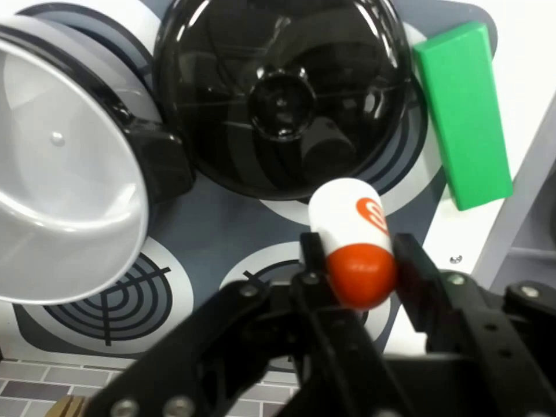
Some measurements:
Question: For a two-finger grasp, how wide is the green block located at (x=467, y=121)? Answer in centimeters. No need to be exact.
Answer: roughly 3 cm

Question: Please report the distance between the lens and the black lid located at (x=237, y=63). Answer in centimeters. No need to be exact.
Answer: roughly 19 cm

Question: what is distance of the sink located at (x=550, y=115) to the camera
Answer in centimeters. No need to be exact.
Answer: roughly 22 cm

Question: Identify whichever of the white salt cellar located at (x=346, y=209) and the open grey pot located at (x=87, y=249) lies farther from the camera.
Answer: the open grey pot

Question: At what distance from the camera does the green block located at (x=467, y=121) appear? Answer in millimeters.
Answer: roughly 203 mm

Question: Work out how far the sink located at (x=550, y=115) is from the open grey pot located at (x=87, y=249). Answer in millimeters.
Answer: roughly 254 mm

